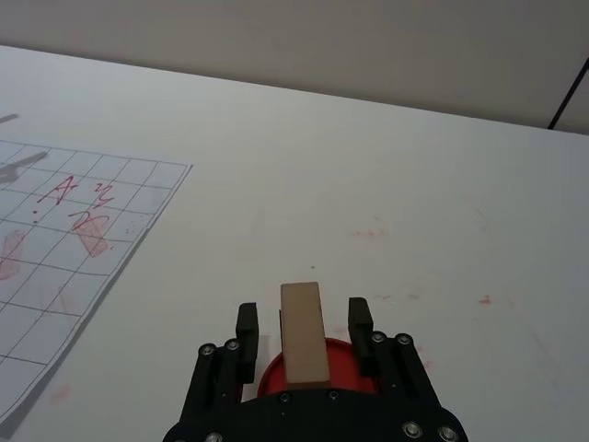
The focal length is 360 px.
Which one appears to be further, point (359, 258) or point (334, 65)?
point (334, 65)

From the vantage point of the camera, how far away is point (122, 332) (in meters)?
0.19

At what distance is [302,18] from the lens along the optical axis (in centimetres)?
34.3

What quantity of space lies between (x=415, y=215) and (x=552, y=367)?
0.12m

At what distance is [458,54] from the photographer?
12.98 inches

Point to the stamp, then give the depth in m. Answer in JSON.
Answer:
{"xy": [304, 332], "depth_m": 0.151}

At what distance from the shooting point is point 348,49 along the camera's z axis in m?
0.35

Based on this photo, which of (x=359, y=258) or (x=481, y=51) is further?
(x=481, y=51)

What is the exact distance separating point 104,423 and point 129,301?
0.212 ft

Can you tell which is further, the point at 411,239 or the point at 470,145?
the point at 470,145

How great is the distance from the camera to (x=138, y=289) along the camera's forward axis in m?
0.21

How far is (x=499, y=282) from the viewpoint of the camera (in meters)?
0.23

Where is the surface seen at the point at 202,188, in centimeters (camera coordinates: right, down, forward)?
(-7.2, -2.5, 28.0)

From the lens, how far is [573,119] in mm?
342

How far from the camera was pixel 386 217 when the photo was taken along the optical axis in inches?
10.37

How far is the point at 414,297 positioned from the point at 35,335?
21.2cm

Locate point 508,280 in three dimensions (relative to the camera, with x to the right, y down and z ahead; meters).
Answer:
(0.134, 0.037, 0.227)

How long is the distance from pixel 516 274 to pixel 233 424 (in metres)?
0.21
